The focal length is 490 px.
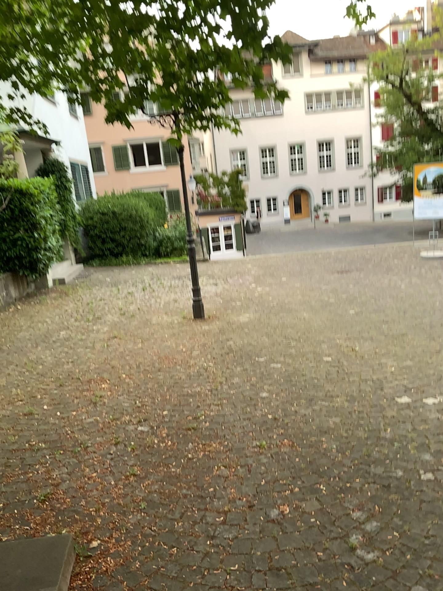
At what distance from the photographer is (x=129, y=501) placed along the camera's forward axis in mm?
2713

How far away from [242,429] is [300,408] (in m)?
0.53

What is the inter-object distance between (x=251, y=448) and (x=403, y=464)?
3.06ft

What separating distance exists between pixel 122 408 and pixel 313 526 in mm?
2128

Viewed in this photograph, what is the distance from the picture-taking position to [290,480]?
277cm

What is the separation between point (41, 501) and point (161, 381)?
194cm

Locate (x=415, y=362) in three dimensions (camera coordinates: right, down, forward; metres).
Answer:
(1.79, 0.64, 4.55)

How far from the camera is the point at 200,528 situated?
242 cm

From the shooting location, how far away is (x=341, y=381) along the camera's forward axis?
426 centimetres

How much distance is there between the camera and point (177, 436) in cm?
346

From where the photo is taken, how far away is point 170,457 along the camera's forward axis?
125 inches

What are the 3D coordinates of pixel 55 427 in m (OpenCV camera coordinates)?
(-1.29, 1.03, 3.80)

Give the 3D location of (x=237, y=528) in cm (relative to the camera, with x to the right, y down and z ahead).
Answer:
(7, 114, 239)

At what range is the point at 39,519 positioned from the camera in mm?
2639

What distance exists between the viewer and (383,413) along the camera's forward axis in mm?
3521

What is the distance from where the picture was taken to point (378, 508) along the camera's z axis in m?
2.45
